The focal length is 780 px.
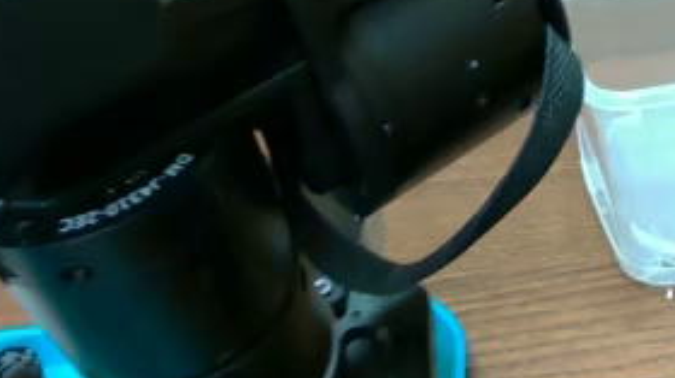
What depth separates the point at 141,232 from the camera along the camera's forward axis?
0.143 meters

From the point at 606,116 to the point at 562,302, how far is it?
0.567 feet

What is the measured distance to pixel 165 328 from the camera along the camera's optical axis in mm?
161

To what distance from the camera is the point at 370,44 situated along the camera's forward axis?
6.26 inches

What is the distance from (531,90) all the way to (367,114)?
0.044 m

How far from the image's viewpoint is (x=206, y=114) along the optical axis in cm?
14.6

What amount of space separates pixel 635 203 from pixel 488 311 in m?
0.107

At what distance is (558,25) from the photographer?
0.173 meters

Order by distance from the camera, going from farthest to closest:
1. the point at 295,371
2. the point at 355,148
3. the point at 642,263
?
the point at 642,263 > the point at 295,371 > the point at 355,148

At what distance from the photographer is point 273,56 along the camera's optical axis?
15.5cm

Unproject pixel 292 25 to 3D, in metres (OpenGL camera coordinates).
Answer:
(-0.008, 0.032, -0.152)

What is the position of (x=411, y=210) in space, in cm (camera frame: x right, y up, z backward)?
(4.6, -1.3, -48.4)

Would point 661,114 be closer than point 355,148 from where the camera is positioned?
No

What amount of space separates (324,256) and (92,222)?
5.9 cm

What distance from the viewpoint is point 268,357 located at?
7.11 inches

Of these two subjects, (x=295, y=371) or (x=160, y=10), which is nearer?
(x=160, y=10)

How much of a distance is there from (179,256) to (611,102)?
41.4cm

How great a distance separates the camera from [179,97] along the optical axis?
14.6cm

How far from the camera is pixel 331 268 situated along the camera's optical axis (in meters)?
0.187

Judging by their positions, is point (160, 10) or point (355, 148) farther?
point (355, 148)

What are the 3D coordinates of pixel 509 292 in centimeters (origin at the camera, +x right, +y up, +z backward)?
(8.7, -5.2, -39.4)

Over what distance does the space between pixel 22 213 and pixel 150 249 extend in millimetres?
23

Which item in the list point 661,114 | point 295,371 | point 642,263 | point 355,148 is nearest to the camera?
point 355,148
